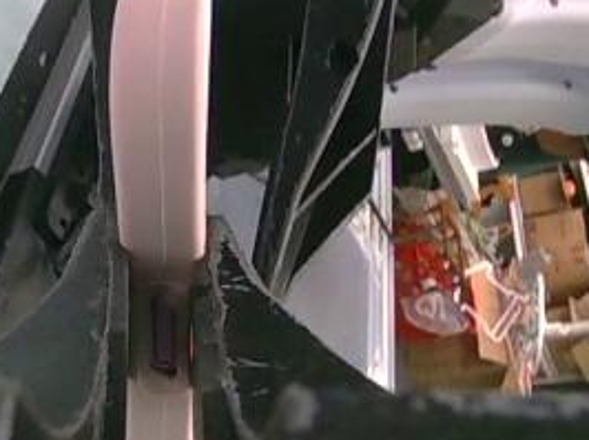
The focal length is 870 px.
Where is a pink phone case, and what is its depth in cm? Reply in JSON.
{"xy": [160, 51], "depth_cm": 10.5}
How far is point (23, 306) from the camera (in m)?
0.451
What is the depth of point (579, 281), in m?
4.140
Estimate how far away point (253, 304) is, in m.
0.100
